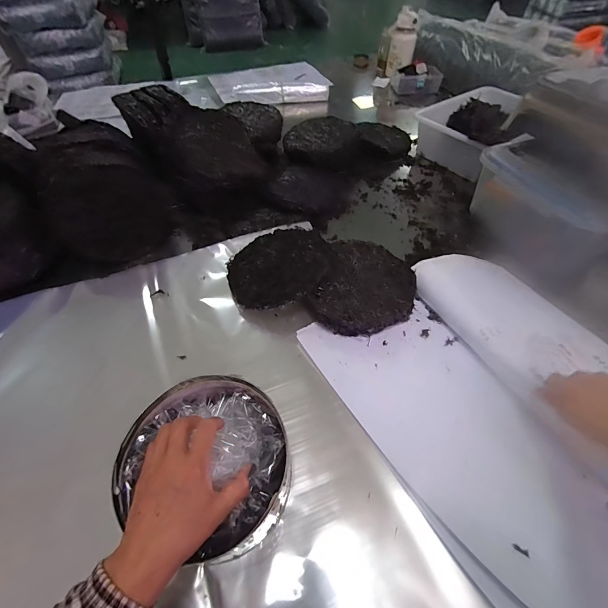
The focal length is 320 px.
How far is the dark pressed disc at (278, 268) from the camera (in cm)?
61.7
